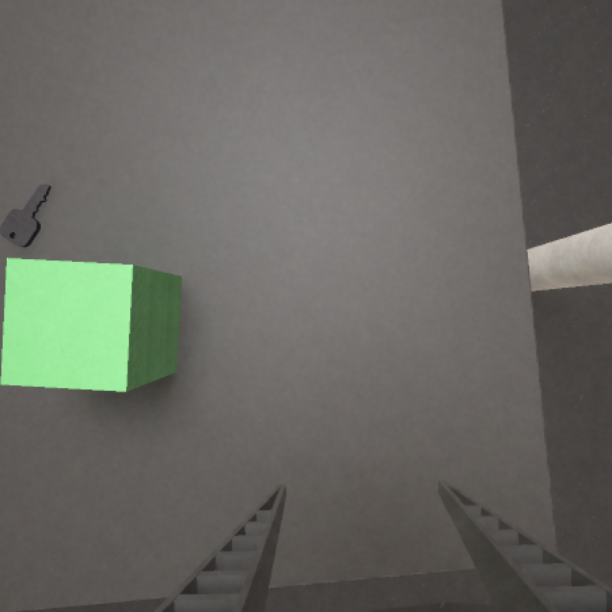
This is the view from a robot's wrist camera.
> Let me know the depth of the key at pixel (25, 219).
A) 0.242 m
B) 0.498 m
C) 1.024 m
A
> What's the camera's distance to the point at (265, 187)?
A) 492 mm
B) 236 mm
B
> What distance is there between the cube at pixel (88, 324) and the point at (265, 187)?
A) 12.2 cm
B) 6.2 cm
A
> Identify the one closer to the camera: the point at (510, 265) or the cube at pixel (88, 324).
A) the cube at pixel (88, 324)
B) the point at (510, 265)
A
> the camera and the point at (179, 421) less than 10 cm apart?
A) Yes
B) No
B
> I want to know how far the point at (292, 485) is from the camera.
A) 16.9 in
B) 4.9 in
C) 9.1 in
C
